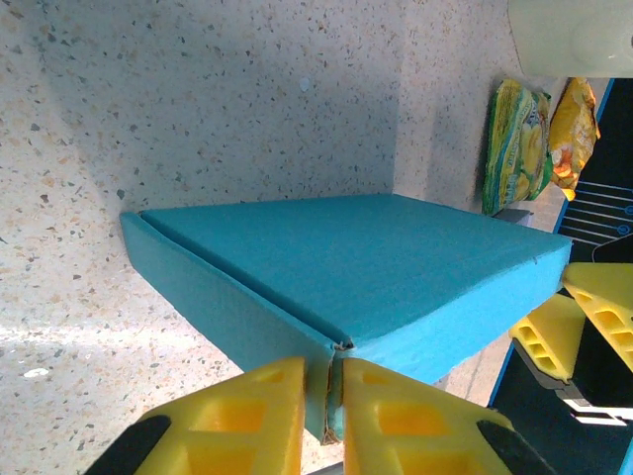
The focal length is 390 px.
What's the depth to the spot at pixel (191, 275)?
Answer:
Approximately 13.2cm.
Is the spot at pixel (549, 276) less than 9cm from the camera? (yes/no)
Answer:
No.
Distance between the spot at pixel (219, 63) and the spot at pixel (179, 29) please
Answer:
Approximately 2.2cm.
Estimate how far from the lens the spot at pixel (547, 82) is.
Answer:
Approximately 47.8cm.
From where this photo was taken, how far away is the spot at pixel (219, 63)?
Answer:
Approximately 18.2cm.
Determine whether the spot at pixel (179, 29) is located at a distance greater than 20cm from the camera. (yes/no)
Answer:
No.
